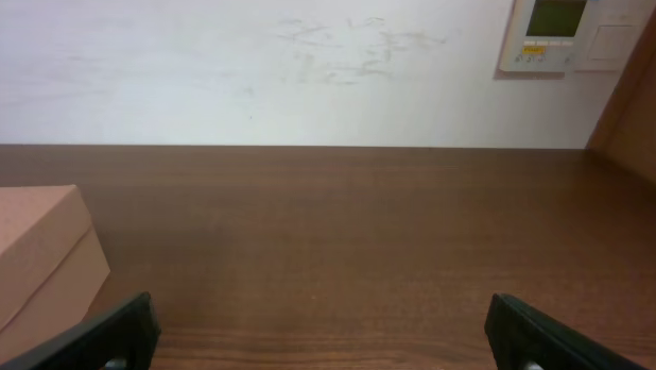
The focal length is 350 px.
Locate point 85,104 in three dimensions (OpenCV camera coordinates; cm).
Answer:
(-41.4, -13.7, 57.7)

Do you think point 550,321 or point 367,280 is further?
point 367,280

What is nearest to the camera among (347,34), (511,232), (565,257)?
(565,257)

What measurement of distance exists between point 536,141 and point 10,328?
2.493ft

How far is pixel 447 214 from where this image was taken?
17.64 inches

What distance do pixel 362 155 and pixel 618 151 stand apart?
464mm

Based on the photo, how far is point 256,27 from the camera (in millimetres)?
531

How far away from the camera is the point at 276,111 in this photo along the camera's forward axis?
0.600 meters

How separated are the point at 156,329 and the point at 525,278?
1.182 feet

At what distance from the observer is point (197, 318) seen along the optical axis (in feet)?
0.960

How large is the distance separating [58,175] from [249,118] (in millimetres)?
300

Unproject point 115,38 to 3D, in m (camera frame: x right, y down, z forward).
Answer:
(-0.333, -0.228, 0.529)

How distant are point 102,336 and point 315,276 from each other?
10.95 inches

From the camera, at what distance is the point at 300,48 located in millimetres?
550

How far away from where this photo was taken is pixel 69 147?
23.25 inches

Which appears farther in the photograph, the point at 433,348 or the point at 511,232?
the point at 511,232

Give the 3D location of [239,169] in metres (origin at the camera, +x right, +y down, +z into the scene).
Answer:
(-0.139, -0.024, 0.539)

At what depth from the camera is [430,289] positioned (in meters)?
0.331

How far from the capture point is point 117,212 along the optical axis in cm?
42.5

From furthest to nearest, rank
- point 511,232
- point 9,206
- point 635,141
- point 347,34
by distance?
point 635,141
point 347,34
point 511,232
point 9,206

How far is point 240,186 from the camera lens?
49.1 centimetres

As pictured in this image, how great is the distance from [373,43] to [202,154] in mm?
338

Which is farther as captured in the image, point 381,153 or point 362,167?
point 381,153
